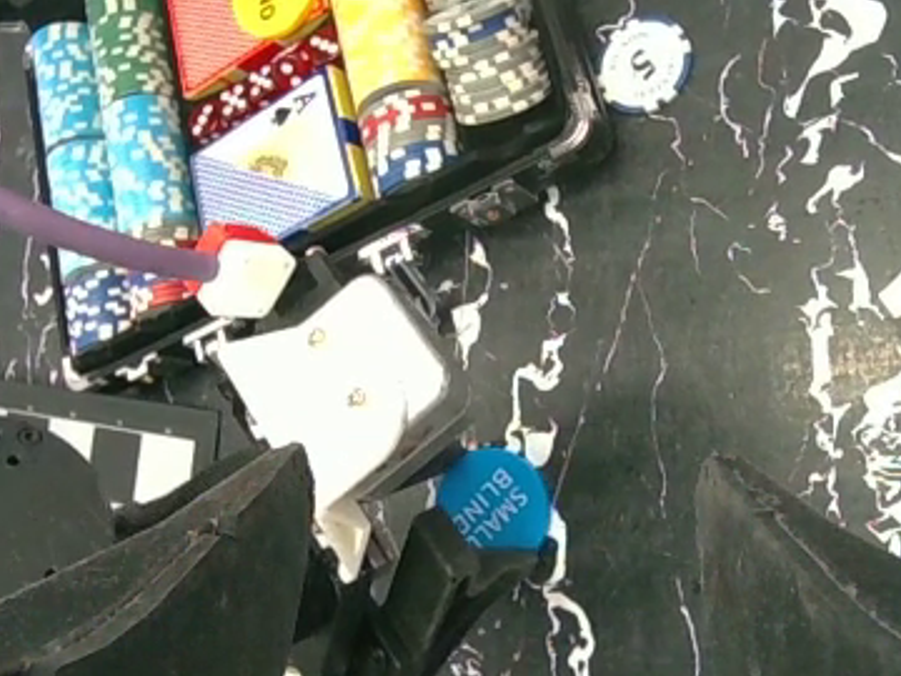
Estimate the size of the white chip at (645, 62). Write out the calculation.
True size ~ 3.8 cm
Endpoints: (645, 18), (645, 111)
Size in pixels = 111 - 18 = 93 px
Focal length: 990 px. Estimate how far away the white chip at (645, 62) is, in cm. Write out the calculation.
Depth = focal length * true size / size in pixels = 990 * 3.8 / 93 = 40.5 cm
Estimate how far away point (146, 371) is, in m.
0.458
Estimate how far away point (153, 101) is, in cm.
47.3
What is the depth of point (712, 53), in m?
0.377
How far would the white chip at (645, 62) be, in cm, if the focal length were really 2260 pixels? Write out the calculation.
Depth = focal length * true size / size in pixels = 2260 * 3.8 / 93 = 92.3 cm
